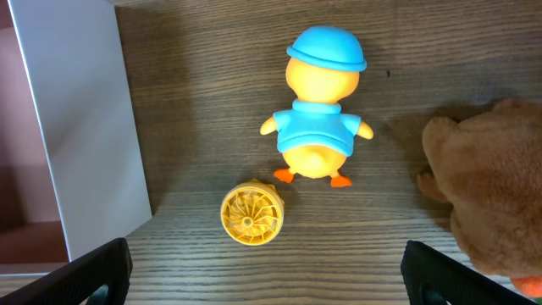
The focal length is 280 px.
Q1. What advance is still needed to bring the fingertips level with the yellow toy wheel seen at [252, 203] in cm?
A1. 11.0 cm

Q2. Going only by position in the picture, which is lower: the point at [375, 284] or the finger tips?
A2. the point at [375, 284]

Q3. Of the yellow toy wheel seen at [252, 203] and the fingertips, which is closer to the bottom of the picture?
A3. the fingertips

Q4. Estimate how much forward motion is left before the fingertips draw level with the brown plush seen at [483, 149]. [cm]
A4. 6.9 cm

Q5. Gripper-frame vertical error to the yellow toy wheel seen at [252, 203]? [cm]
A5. down: 5.8 cm

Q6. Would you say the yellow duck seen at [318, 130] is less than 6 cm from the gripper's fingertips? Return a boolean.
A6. false

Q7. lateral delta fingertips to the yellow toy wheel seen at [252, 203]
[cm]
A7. left: 1.3 cm

